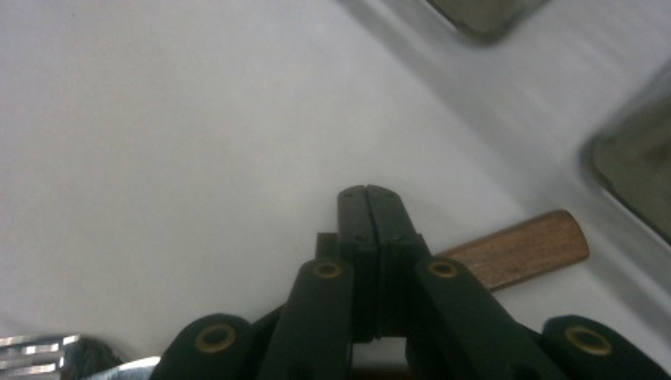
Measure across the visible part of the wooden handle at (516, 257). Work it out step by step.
Physical size ≈ 1.6 cm
Opposite edges: (506, 229), (525, 280)
Size in the image = sqrt((525 - 506)^2 + (280 - 229)^2) = 54 px
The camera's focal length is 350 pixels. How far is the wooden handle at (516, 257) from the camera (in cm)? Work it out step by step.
Distance = focal length * physical size / size in the image = 350 * 1.6 / 54 = 10.4 cm
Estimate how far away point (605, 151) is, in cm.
10.3
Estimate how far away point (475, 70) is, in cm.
12.2
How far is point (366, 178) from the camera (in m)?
0.12
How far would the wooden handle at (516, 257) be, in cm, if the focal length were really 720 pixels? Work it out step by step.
Distance = focal length * physical size / size in the image = 720 * 1.6 / 54 = 21.3 cm
